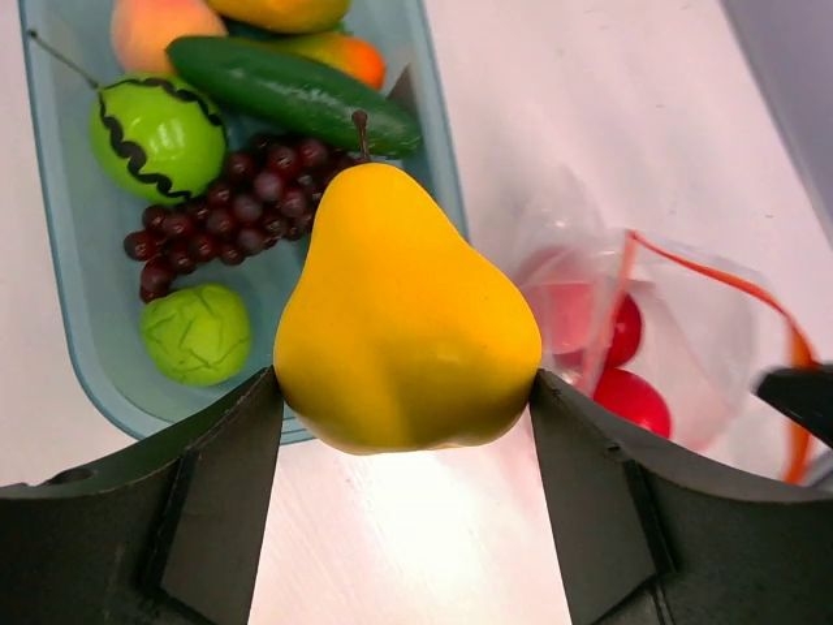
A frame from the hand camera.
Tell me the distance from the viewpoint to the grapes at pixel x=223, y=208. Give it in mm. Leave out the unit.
341
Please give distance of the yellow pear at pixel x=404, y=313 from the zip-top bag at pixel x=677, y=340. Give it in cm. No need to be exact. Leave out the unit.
45
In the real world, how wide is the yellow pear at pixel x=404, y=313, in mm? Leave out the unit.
69
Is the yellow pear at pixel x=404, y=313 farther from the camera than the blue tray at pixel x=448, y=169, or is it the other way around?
blue tray
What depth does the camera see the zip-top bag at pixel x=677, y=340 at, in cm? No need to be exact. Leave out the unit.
49
